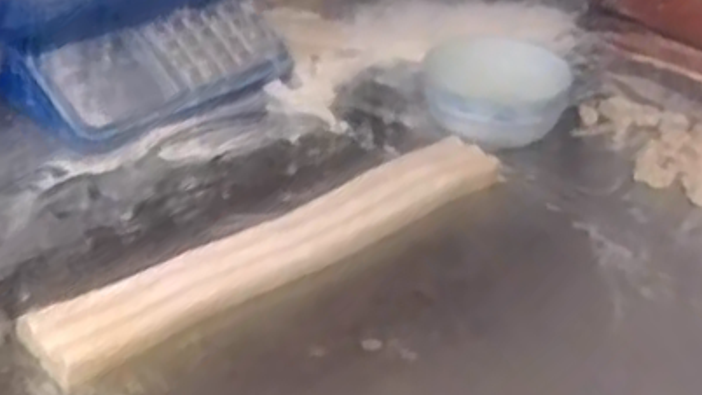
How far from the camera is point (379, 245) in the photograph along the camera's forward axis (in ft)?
2.83

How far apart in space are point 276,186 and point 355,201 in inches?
4.71

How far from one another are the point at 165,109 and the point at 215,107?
54 millimetres

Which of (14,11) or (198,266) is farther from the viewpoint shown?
(14,11)

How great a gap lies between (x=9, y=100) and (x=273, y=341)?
0.46m

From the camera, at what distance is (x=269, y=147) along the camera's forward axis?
3.412 feet

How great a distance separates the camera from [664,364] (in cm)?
78.2

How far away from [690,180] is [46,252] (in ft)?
1.94

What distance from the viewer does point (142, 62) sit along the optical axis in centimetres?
106.0

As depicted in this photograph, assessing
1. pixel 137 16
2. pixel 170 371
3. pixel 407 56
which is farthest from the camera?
pixel 407 56

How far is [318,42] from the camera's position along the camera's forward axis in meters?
1.23

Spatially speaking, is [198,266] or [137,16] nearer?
[198,266]

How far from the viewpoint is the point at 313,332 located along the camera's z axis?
30.64 inches

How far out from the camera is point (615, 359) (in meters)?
0.79

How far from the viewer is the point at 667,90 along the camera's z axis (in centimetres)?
118.4

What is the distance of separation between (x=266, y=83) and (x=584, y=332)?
1.555ft

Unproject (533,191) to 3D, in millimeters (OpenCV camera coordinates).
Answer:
(170, -6, 958)

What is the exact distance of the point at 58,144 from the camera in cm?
101.2

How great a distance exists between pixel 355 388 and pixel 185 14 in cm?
52.5

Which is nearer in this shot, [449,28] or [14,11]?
[14,11]

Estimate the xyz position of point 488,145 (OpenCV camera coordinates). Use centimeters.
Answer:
(13.2, -5.0, 99.4)

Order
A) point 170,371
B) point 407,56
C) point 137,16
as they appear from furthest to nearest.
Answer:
point 407,56, point 137,16, point 170,371

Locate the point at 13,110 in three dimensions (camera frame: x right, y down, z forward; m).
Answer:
(-0.336, -0.086, 1.070)
